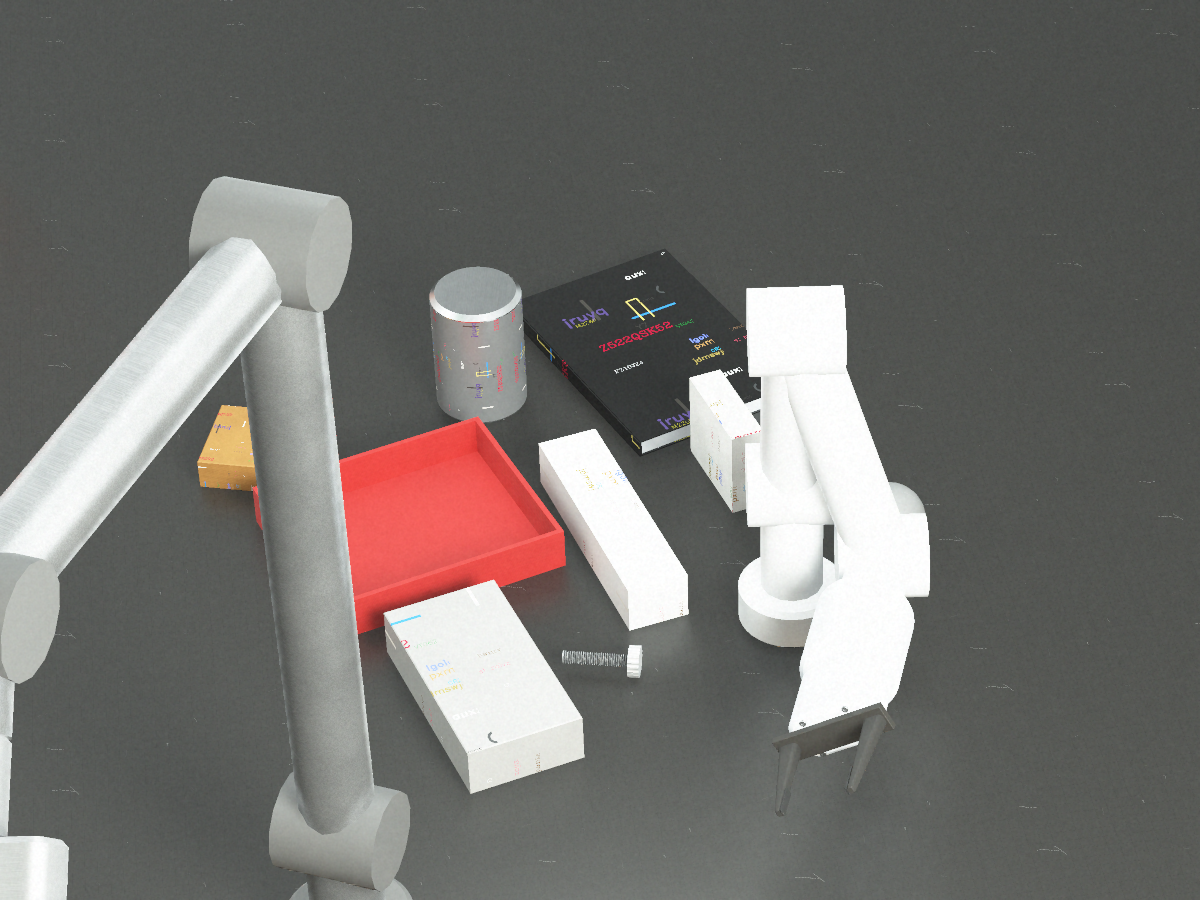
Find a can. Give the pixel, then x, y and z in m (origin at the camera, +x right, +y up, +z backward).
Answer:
[478,344], at (-0.097, 0.084, -2.872)

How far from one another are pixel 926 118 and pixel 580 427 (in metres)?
0.54

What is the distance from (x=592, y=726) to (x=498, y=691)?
0.256ft

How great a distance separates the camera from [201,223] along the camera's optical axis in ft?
6.81

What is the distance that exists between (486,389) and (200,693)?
37.8 cm

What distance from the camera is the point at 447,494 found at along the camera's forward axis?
285.3 centimetres

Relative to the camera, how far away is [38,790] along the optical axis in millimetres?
2606

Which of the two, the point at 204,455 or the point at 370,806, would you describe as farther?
the point at 204,455

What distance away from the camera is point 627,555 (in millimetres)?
2728

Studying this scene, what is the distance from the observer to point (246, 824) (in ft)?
8.44

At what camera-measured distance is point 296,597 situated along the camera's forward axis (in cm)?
224.1

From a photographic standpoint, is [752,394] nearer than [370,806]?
No

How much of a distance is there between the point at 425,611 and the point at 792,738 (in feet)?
1.10

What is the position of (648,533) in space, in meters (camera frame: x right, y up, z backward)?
(0.037, -0.064, -2.748)

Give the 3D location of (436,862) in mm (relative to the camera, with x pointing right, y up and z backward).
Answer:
(-115, -290, -2536)

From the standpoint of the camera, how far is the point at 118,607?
2763mm

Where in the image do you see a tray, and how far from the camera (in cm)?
(439, 520), 282.7 cm

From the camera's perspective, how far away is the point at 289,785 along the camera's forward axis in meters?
2.39

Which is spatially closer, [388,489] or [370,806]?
[370,806]
